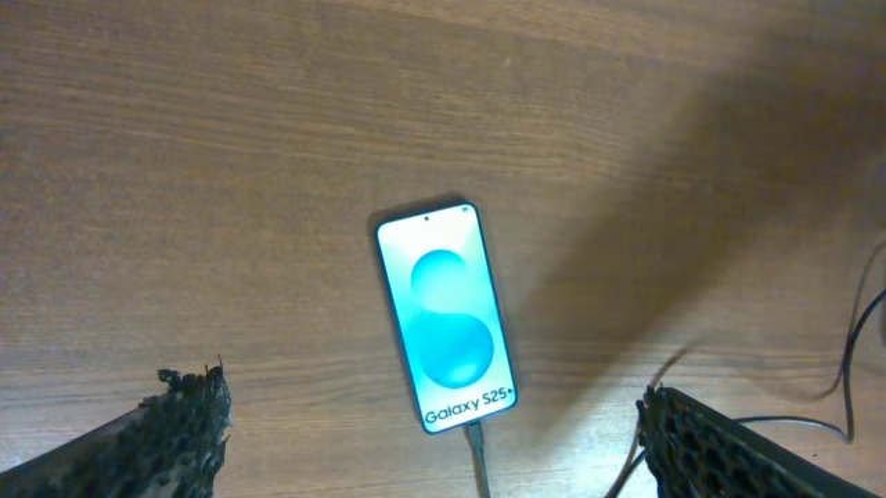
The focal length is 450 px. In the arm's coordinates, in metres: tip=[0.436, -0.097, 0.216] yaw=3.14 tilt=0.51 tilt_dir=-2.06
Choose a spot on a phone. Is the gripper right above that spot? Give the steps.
Phone: pixel (432, 248)
Spot straight below the gripper: (359, 293)
Offset right in the image ≈ 0.049 m
Offset up in the image ≈ 0.032 m
Image right, in the arm's axes = (cos(yaw), sin(yaw)) = (cos(3.14), sin(3.14)) = (-1.000, 0.002)
Image up, in the arm's axes = (-sin(yaw), cos(yaw)) = (-0.002, -1.000)
Move = offset right × image right + offset up × image up = 0.049 × (-1.000, 0.002) + 0.032 × (-0.002, -1.000) = (-0.049, -0.032) m
Target = tip + move = (0.436, -0.097) + (-0.049, -0.032) = (0.387, -0.129) m
Length of the move = √((-0.049)² + (-0.032)²) = 0.059 m
Lined up (within 0.02 m)? 0.059 ≥ 0.02, so no
